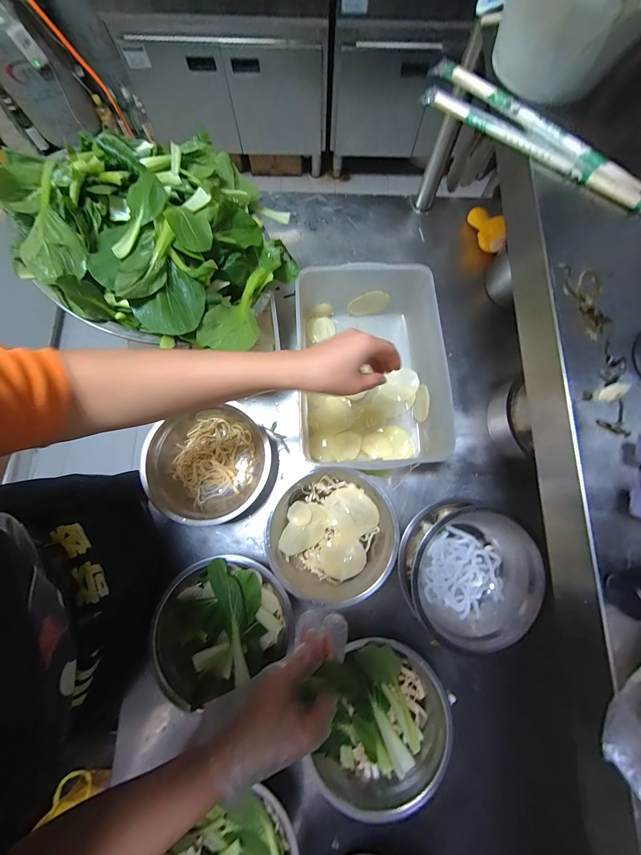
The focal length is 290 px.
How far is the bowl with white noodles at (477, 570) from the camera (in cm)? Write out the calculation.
Edge pixels: (477, 505), (477, 654)
Actual span ≈ 22.2 cm
Apparent span = 654 − 505 = 149 px
Distance = focal length × actual span / apparent span = 290 × 22.2 / 149 = 43.2 cm
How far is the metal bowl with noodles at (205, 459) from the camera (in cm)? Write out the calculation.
Edge pixels: (140, 465), (271, 465)
Actual span ≈ 21.7 cm
Apparent span = 271 − 140 = 131 px
Distance = focal length × actual span / apparent span = 290 × 21.7 / 131 = 48.0 cm
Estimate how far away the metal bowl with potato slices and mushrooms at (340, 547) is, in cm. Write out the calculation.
Edge pixels: (335, 468), (335, 608)
Actual span ≈ 22.0 cm
Apparent span = 608 − 468 = 140 px
Distance = focal length × actual span / apparent span = 290 × 22.0 / 140 = 45.6 cm
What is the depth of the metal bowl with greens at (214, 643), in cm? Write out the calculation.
Edge pixels: (155, 675), (285, 591)
Actual span ≈ 22.6 cm
Apparent span = √((285 − 155)² + (675 − 591)²) = 155 px
Distance = focal length × actual span / apparent span = 290 × 22.6 / 155 = 42.3 cm
